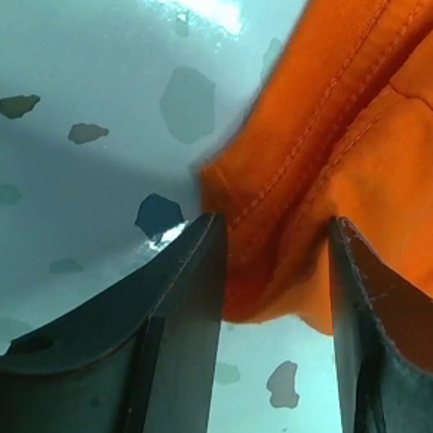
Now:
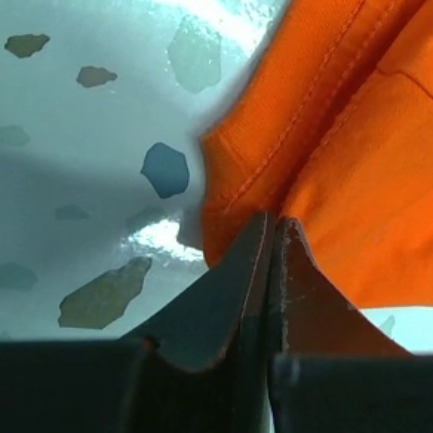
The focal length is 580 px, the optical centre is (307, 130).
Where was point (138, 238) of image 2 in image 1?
hidden
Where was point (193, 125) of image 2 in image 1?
[187, 173]
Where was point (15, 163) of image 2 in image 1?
[8, 221]
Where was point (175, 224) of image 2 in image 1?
hidden
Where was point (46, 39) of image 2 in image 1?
[37, 99]
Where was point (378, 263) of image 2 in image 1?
hidden
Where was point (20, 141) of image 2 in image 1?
[12, 199]
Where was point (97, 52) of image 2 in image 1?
[88, 109]
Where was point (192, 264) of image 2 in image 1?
hidden
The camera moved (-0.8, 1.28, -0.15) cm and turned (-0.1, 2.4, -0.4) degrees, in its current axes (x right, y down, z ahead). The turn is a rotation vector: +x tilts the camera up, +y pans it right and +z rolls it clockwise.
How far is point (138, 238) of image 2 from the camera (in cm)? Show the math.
Match in image 1: hidden, so can't triangulate
Depth by eye ≈ 15.2 cm
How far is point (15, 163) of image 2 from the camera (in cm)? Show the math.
Match in image 1: (8, 221)
Lens distortion: small
Without the rotation = (8, 221) rotated by (0.1, -2.4, 0.4) degrees = (-24, 220)
Parallax in y = 220 - 163 = 57 px
Pixels from centre = 220 - 130 = 90 px
Depth = (focal length · move down - pixels from centre · move ahead) / parallax = (580 · 1.28 - 90 · (-0.15)) / 57 = (742.4 - (-13.5)) / 57 = 755.9 / 57 = 13.3 cm
